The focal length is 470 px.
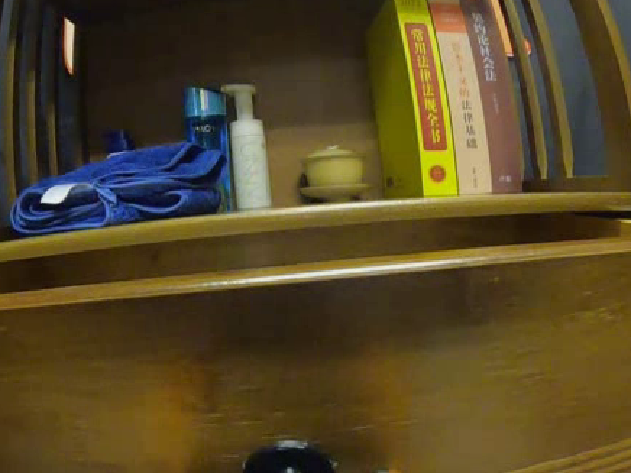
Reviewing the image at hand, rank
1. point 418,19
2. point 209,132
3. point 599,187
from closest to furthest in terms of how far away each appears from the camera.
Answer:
point 599,187 → point 418,19 → point 209,132

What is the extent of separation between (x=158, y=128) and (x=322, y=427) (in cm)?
60.7

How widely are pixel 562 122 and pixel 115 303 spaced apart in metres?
0.433

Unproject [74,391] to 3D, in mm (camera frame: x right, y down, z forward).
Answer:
(-77, 55, 130)

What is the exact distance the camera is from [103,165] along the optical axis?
42.6cm

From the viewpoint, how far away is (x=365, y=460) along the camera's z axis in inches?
5.45

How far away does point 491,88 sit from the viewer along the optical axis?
1.606 feet

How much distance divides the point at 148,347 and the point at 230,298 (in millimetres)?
31

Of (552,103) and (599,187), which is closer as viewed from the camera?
(599,187)

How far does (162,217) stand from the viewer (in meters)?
0.398

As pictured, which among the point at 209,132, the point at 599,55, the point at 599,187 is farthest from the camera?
the point at 209,132

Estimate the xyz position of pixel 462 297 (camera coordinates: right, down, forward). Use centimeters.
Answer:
(4.4, 2.0, 13.7)

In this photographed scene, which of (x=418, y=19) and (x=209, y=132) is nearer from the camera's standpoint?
(x=418, y=19)

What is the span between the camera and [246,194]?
23.89 inches

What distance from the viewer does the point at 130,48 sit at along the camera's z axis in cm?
63.3

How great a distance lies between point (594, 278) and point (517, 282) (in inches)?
1.22

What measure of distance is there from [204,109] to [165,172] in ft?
0.634

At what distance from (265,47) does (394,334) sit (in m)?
0.625

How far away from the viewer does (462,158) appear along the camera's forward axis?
0.492 metres

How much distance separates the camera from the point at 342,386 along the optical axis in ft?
0.447

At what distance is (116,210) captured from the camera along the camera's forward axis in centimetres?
38.2

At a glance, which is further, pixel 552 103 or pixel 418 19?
pixel 418 19

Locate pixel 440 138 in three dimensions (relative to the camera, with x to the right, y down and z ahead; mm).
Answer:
(134, -124, 491)
